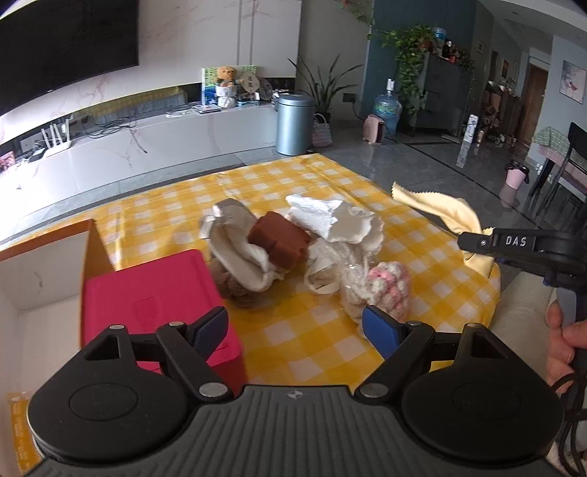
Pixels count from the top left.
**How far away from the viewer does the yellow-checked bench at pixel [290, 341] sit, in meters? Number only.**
0.294

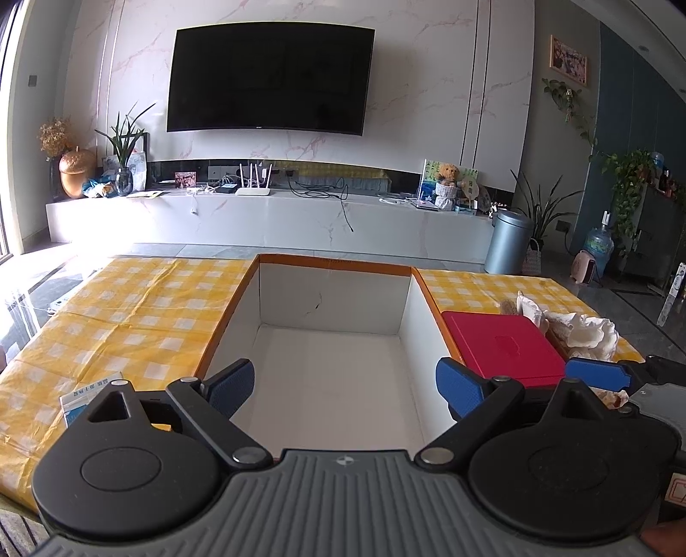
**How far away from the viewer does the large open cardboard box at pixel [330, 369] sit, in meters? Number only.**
0.391

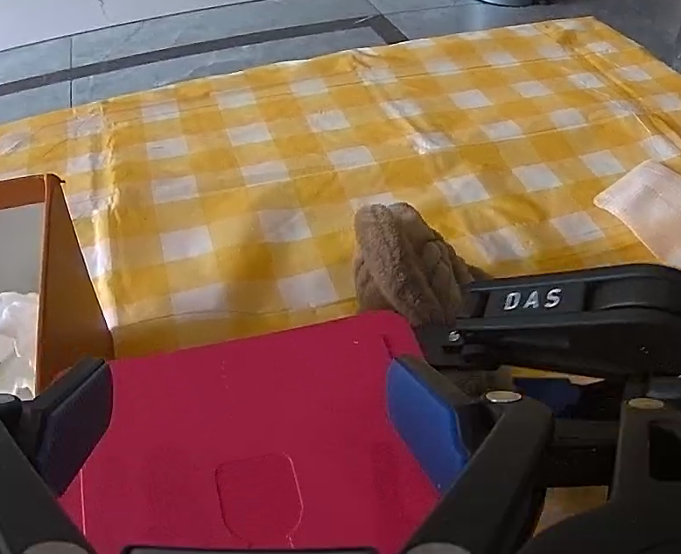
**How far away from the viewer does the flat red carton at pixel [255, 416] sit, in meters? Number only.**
0.184

